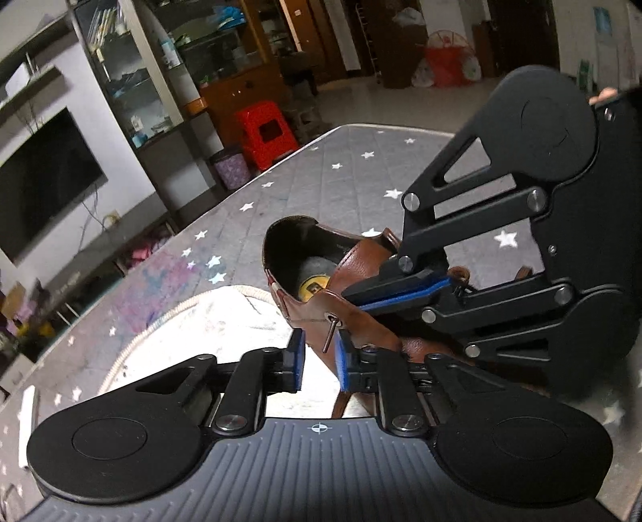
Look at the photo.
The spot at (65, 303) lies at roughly 1.4 metres from the camera.
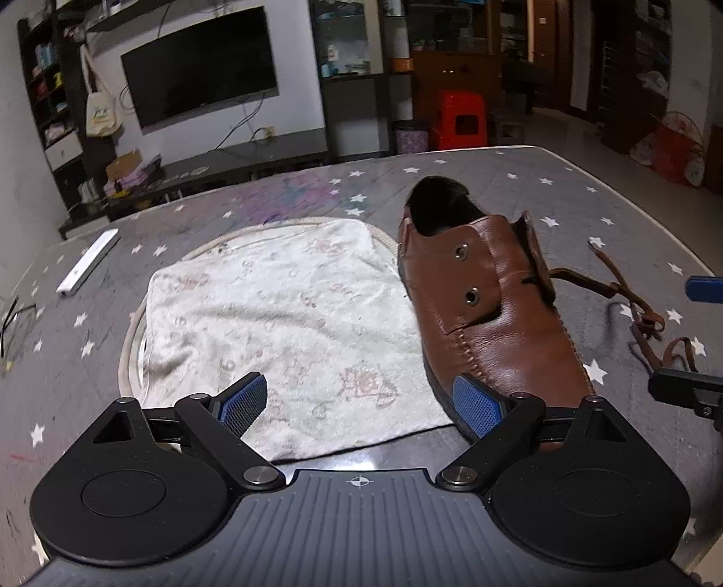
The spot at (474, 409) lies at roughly 0.1 metres from the camera.
